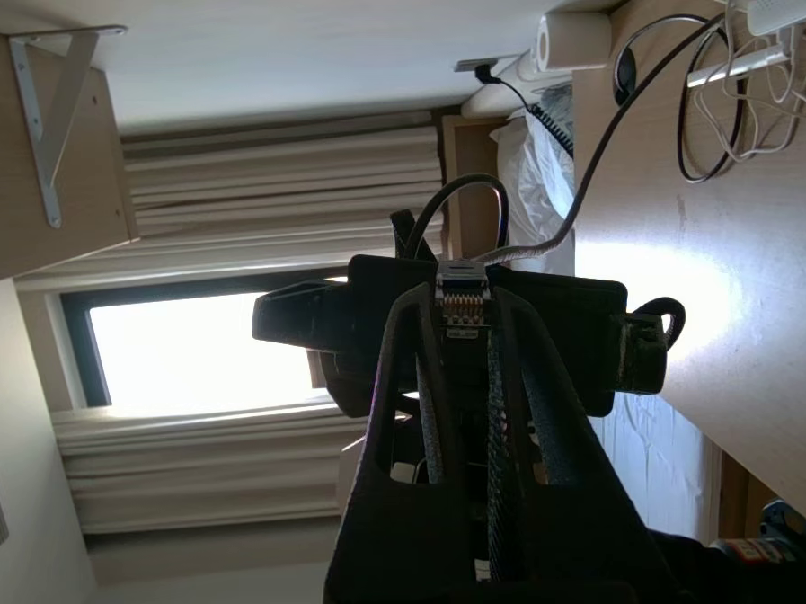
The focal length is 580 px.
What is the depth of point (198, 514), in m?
2.956
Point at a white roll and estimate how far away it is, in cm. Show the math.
Location: (573, 39)
Endpoints: (536, 41), (610, 41)
Apparent size = 610 - 536 = 74 px
Real size ≈ 11.1 cm
Distance = focal length × real size / apparent size = 580 × 11.1 / 74 = 87.0 cm
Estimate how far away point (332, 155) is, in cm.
207.4
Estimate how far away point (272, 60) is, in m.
1.084
